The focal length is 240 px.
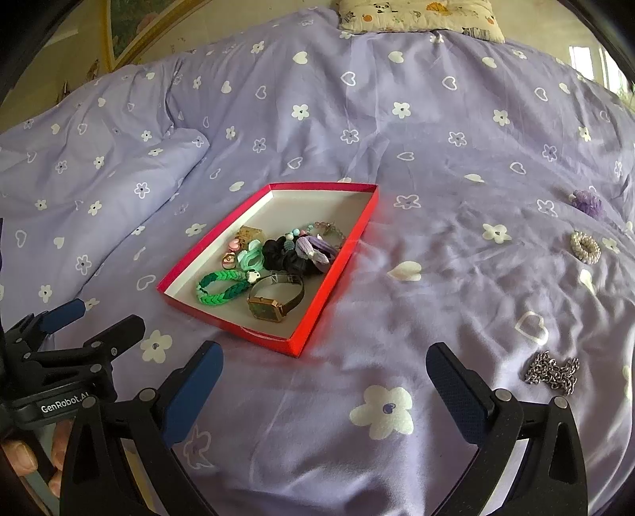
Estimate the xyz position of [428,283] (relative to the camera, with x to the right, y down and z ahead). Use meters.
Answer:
(0.101, 0.010, 0.219)

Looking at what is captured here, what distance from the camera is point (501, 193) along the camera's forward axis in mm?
301

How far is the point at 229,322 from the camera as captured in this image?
0.201 meters

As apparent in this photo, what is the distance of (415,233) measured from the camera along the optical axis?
28.5 cm

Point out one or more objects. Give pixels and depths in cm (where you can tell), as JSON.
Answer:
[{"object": "red tray", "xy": [337, 273], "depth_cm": 24.4}, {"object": "gold watch", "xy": [272, 307], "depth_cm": 21.7}, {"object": "patterned pillow", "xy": [420, 15]}, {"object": "black scrunchie", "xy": [284, 254], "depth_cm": 28.5}, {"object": "silver chain", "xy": [551, 373]}, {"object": "pearl scrunchie", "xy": [585, 246]}]

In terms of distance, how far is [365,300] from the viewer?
214 mm

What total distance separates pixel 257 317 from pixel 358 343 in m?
0.104

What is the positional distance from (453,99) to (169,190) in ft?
2.510

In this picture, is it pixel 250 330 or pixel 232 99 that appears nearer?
pixel 250 330

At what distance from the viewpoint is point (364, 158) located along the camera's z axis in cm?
46.4

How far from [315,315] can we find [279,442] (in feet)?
0.368

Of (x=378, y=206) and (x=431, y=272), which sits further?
(x=378, y=206)

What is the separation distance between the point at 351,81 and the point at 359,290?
49.6 centimetres

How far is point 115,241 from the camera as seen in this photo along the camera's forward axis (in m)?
0.426

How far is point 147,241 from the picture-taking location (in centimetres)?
42.5

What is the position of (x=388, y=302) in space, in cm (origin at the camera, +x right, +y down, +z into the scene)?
(5.7, 2.6, 20.6)

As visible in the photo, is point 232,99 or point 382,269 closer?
point 382,269

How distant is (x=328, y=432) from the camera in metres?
0.126
